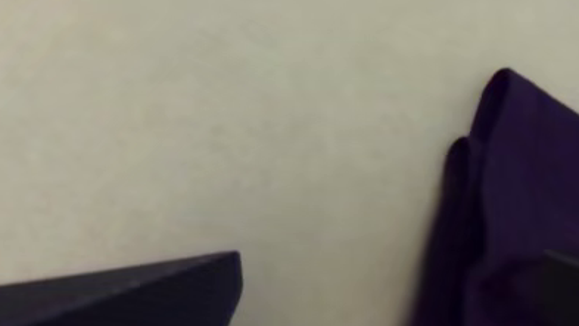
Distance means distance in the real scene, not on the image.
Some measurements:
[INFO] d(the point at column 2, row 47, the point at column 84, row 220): 0.076 m.
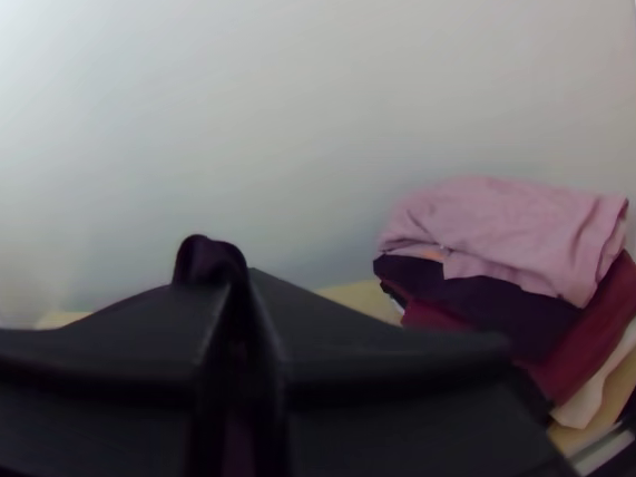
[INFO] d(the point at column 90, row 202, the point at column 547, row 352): 0.814 m.
